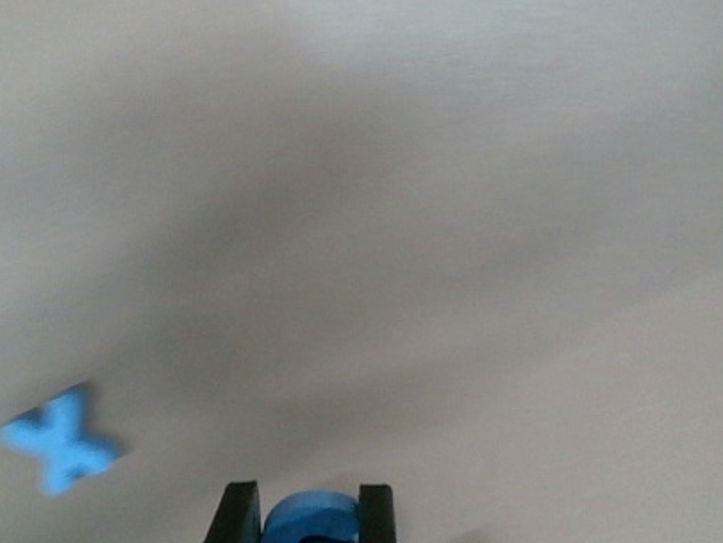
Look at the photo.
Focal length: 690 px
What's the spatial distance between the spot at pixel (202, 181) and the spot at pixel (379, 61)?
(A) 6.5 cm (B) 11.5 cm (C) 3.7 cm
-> A
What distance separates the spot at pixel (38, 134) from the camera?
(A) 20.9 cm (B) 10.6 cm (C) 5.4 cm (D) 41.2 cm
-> A
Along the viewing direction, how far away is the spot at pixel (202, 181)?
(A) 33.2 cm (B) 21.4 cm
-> B
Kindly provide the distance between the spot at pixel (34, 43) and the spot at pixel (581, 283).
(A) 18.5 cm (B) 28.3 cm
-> A
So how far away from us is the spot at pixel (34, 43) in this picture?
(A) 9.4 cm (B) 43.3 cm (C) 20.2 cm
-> C
